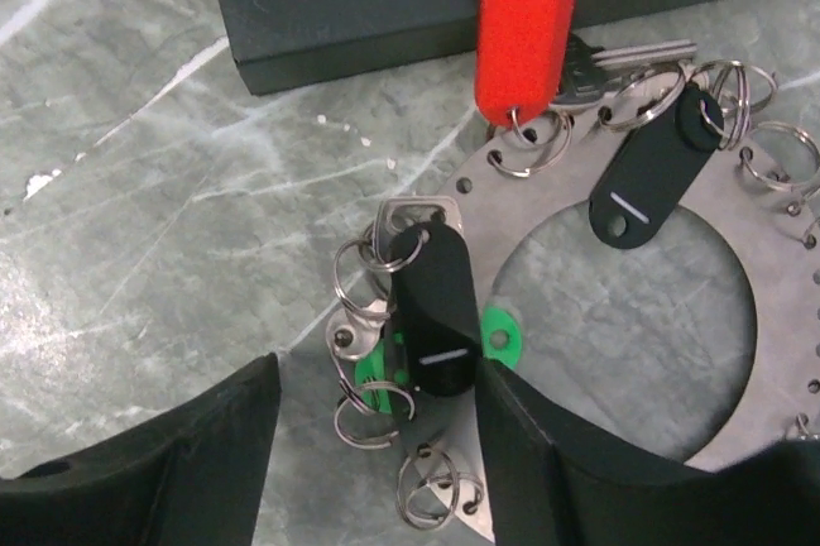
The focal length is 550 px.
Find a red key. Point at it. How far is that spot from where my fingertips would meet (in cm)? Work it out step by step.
Where the fingertips would meet: at (377, 369), depth ≈ 14.9 cm
Red key: at (524, 25), depth ≈ 12.6 cm
Ahead = object depth - fingertip depth = 12.6 - 14.9 = -2.3 cm
Right of the fingertips ≈ 3.5 cm
Down from the fingertips ≈ -8.2 cm
Distance = sqrt(ahead^2 + right^2 + down^2) = sqrt((-2.3)^2 + 3.5^2 + (-8.2)^2) = 9.2 cm
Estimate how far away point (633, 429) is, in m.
0.168
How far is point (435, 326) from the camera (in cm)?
14.8
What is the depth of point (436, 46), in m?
0.141
